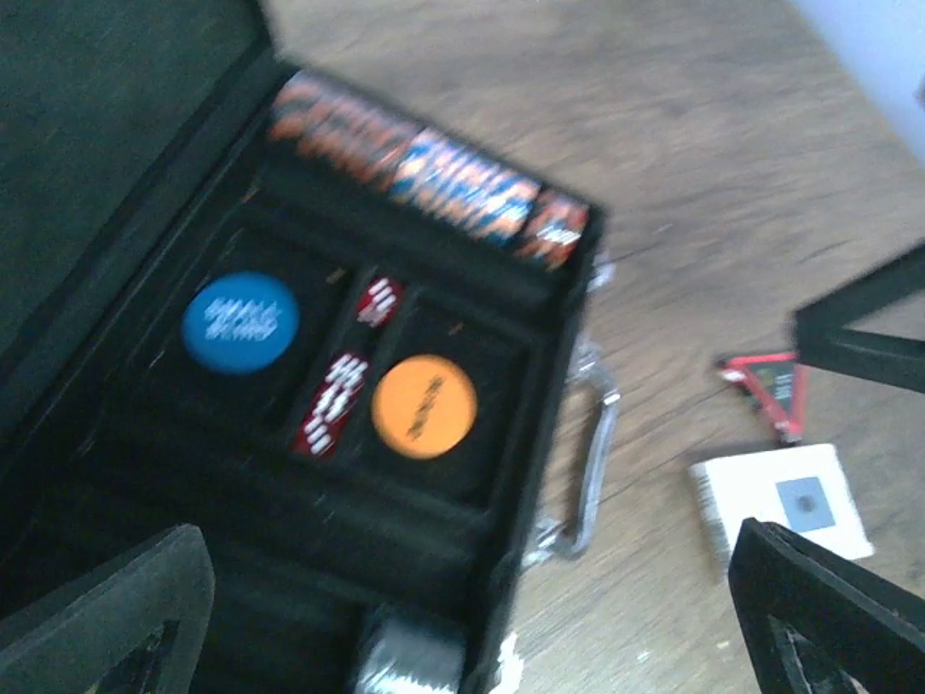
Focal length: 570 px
The side of the image the orange disc seen at (425, 398) must move toward to reach the red-black triangle is the right.
To be horizontally centred in the photo, the blue disc seen at (242, 318) would need to move right.
